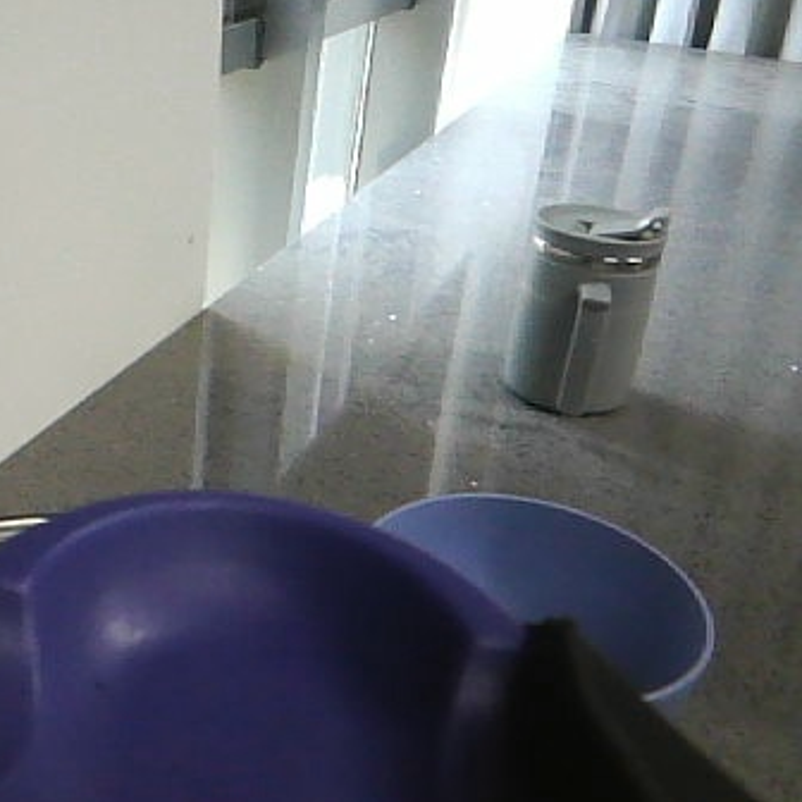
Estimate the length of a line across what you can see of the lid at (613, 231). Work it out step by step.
Actual size ~ 8.0 cm
Edges: (535, 227), (664, 235)
Apparent size = sqrt((664 - 535)**2 + (235 - 227)**2) = 129 px
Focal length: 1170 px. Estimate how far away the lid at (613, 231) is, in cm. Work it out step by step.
Distance = focal length * actual size / apparent size = 1170 * 8.0 / 129 = 72.6 cm
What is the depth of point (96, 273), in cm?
71.5
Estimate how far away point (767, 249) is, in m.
1.149
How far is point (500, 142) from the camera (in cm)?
146.5
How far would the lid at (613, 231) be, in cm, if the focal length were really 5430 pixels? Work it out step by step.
Distance = focal length * actual size / apparent size = 5430 * 8.0 / 129 = 336.7 cm
